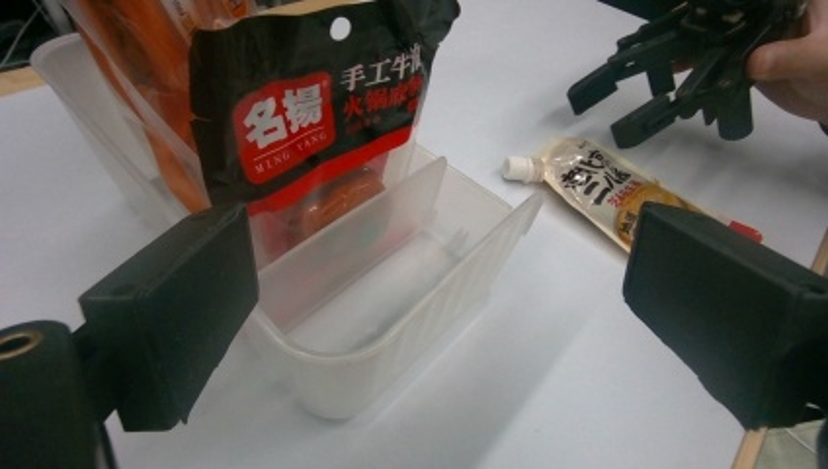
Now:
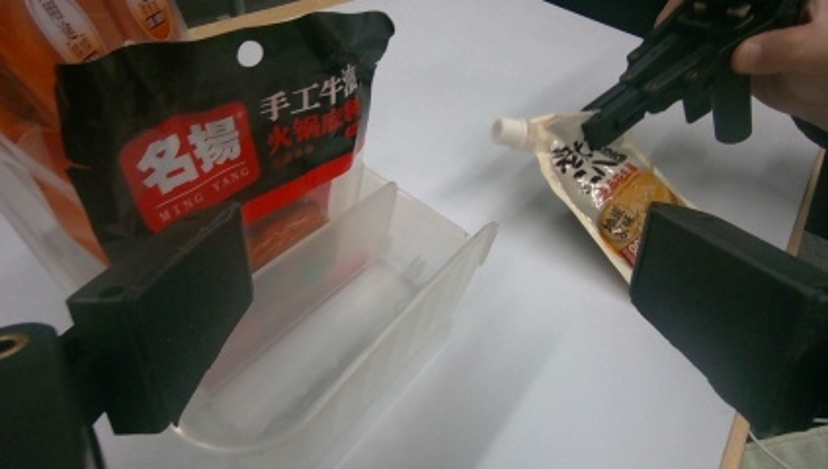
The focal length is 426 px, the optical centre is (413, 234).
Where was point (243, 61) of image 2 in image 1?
[334, 35]
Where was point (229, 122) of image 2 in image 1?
[315, 89]
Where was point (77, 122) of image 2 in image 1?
[204, 80]
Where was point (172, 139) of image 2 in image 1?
[271, 101]
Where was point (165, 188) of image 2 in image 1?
[261, 144]
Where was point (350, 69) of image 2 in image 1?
[417, 48]
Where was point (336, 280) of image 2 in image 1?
[385, 247]
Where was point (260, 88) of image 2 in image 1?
[344, 61]
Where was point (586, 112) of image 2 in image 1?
moved
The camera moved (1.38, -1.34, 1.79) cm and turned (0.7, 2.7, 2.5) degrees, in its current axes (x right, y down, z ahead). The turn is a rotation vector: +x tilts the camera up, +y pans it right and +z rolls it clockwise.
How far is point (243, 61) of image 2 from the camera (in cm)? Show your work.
Match in image 1: (334, 35)
Lens distortion: small
Corrected for the turn = (334, 35) rotated by (-0.7, -2.7, -2.5) degrees = (305, 43)
Parallax in x = 305 - 243 = 62 px
Pixels from centre = 305 - 413 = -108 px
Depth = (focal length × move right - pixels from centre × move ahead) / parallax = (426 × 1.38 - (-108) × 1.79) / 62 = (587.88 - (-193.32)) / 62 = 781.2 / 62 = 12.6 cm
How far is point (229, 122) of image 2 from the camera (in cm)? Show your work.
Match in image 1: (315, 89)
Lens distortion: small
Corrected for the turn = (315, 89) rotated by (-0.7, -2.7, -2.5) degrees = (288, 98)
Parallax in x = 288 - 229 = 59 px
Pixels from centre = 288 - 413 = -125 px
Depth = (focal length × move right - pixels from centre × move ahead) / parallax = (426 × 1.38 - (-125) × 1.79) / 59 = (587.88 - (-223.75)) / 59 = 811.63 / 59 = 13.8 cm
